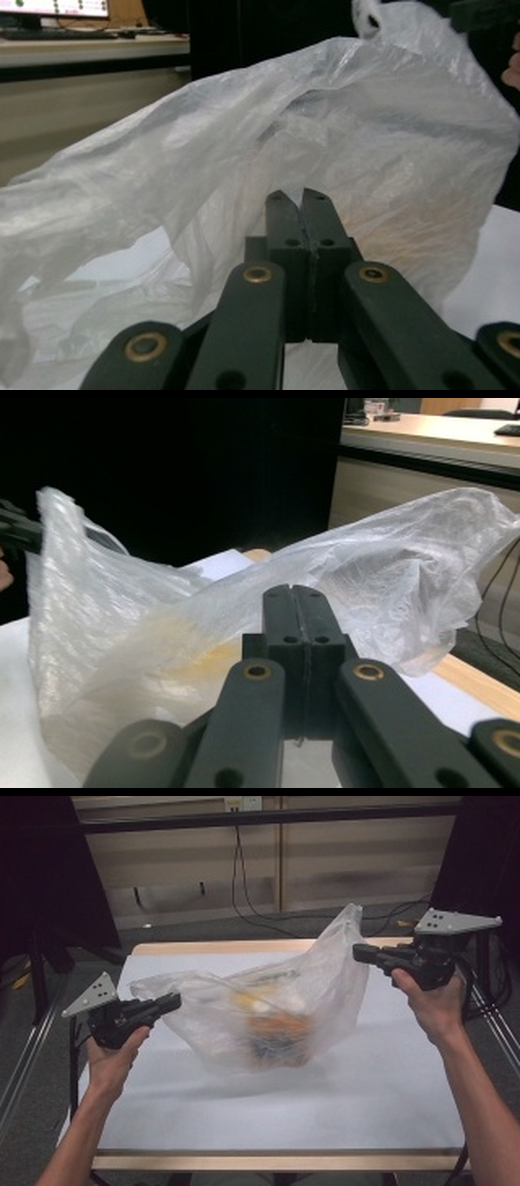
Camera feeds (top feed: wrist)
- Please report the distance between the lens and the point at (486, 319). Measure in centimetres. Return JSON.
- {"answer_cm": 34.4}
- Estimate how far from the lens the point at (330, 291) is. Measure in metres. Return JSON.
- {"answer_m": 0.080}
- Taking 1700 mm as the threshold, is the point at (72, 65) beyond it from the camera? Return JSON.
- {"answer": false}
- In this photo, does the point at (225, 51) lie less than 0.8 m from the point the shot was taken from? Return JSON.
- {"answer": false}
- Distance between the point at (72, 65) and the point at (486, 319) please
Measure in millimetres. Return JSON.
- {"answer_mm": 1139}
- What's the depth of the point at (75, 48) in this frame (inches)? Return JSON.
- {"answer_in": 39.6}
